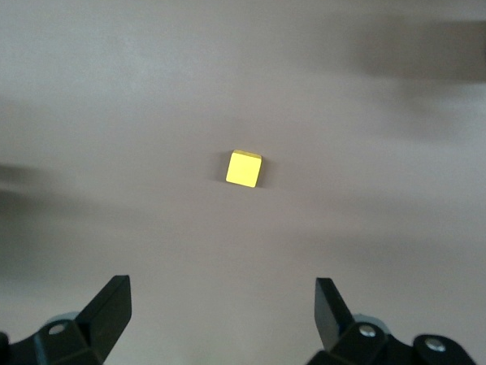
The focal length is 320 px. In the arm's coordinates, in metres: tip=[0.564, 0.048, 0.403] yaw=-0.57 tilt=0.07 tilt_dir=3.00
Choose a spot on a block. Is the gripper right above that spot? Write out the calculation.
Block: pixel (245, 168)
Where the gripper would land: (251, 175)
Gap right in the image ≈ -0.010 m
Gap up in the image ≈ 0.012 m
Image right, in the arm's axes = (cos(yaw), sin(yaw)) = (cos(-0.57), sin(-0.57)) = (0.842, -0.540)
Image up, in the arm's axes = (-sin(yaw), cos(yaw)) = (0.540, 0.842)
Move = gap right · image right + gap up · image up = -0.010 · (0.842, -0.540) + 0.012 · (0.540, 0.842) = (-0.002, 0.016) m
Goal = tip + move = (0.564, 0.048) + (-0.002, 0.016) = (0.562, 0.064) m
Length of the move = √((-0.002)² + 0.016²) = 0.016 m
Lined up (within 0.02 m)? 0.016 < 0.02, so yes
